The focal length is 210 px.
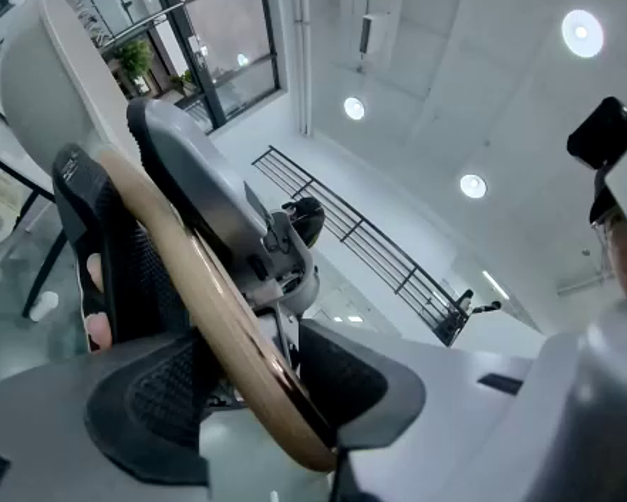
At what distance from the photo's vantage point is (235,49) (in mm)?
2568

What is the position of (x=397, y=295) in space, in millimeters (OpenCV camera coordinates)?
(1553, 821, 4041)

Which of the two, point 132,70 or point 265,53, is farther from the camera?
point 265,53

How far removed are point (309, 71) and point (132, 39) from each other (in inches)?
123.64

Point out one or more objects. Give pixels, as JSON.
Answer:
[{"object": "handle", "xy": [218, 296]}]

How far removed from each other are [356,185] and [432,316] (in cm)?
303.2

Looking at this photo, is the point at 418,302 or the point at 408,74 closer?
the point at 408,74

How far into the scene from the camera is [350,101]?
3558mm

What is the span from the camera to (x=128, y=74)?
5.908 feet

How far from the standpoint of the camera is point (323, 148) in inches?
192.90

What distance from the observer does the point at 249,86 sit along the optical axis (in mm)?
3395

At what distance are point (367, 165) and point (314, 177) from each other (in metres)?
1.295

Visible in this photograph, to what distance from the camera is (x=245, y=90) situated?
3.402 metres

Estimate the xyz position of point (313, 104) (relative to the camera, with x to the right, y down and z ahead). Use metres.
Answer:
(0.152, -3.419, 4.414)

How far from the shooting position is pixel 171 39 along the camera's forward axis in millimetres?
1747

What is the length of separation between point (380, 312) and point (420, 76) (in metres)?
4.014

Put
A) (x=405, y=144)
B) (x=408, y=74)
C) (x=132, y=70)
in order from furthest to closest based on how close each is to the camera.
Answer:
(x=405, y=144) → (x=408, y=74) → (x=132, y=70)

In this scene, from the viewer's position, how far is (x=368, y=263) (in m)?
4.139
